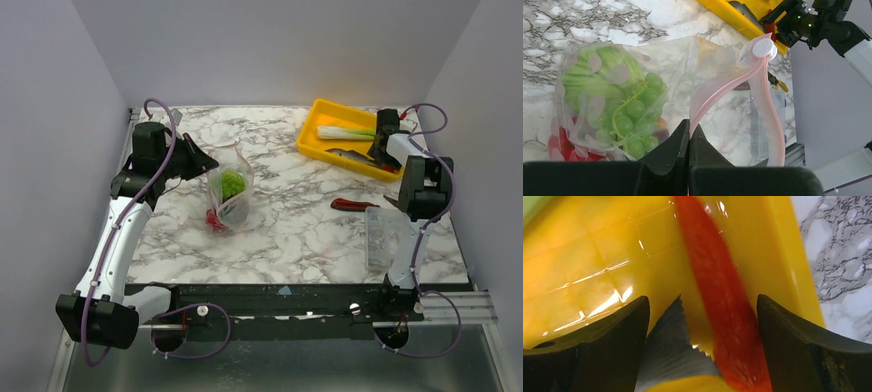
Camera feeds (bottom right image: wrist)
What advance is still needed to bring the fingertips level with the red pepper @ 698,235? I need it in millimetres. 23
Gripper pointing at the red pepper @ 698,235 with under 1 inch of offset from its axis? Nope
